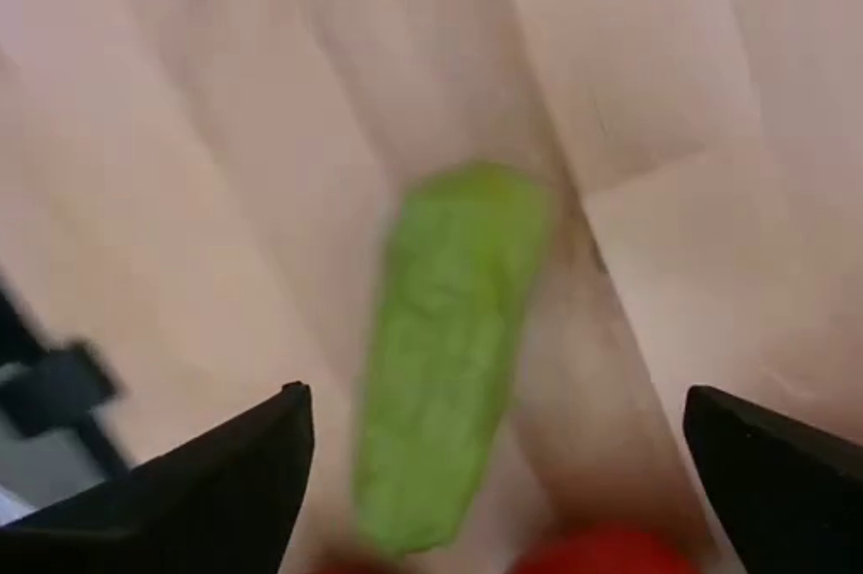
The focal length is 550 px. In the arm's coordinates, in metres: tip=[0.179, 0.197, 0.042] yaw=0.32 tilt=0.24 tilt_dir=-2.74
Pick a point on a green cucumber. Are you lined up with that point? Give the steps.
Green cucumber: pixel (440, 352)
Where the gripper would land: (525, 343)
Gap right in the image ≈ -0.019 m
Gap up in the image ≈ 0.000 m
Image right, in the arm's axes = (cos(yaw), sin(yaw)) = (cos(0.32), sin(0.32)) = (0.949, 0.315)
Image up, in the arm's axes = (-sin(yaw), cos(yaw)) = (-0.315, 0.949)
Move = gap right × image right + gap up × image up = -0.019 × (0.949, 0.315) + 0.000 × (-0.315, 0.949) = (-0.018, -0.006) m
Target = tip + move = (0.179, 0.197) + (-0.018, -0.006) = (0.161, 0.191) m
Distance to move = √((-0.018)² + (-0.006)²) = 0.019 m
Lined up (within 0.02 m)? 0.019 < 0.02, so yes
